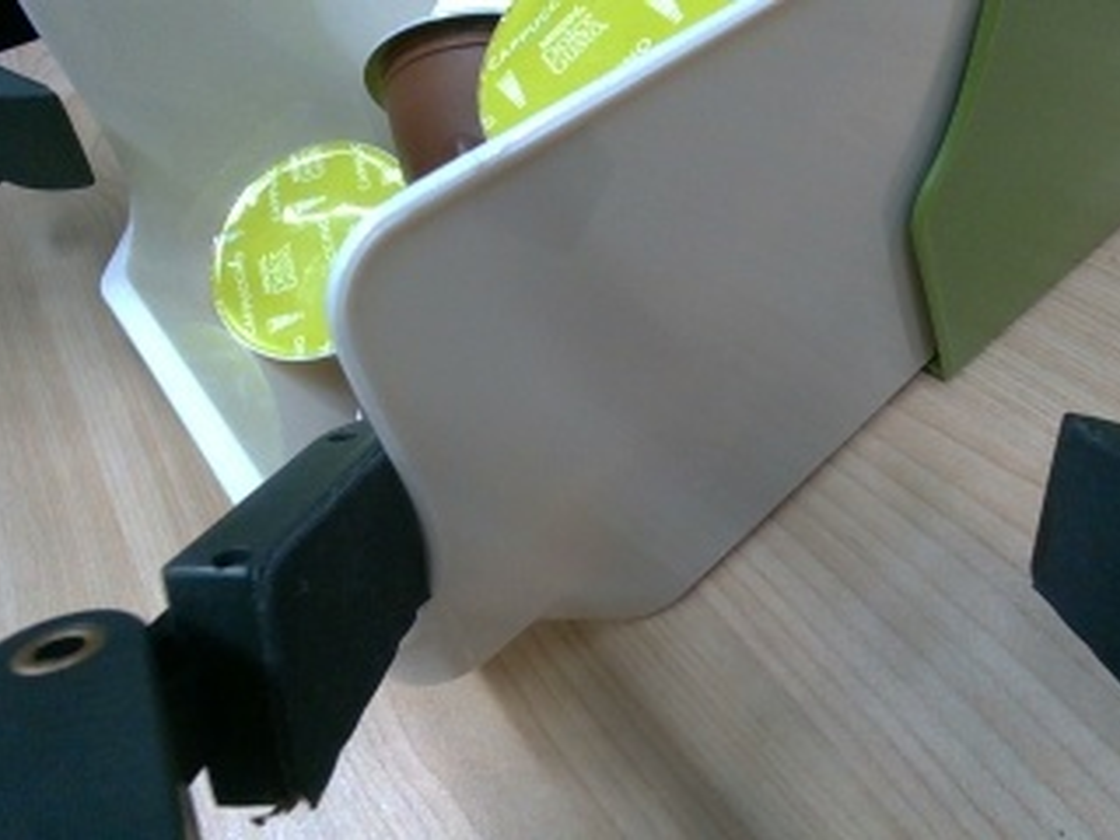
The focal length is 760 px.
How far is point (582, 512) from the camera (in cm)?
10.2
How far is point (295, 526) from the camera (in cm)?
6.2
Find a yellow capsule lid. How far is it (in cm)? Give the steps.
Location: (299, 208)
Endpoints: (253, 346), (339, 140)
Size in pixels = √((339 − 253)² + (346 − 140)²) = 223 px
True size ≈ 5.1 cm
Distance = focal length × true size / size in pixels = 760 × 5.1 / 223 = 17.4 cm
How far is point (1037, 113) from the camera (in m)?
0.140
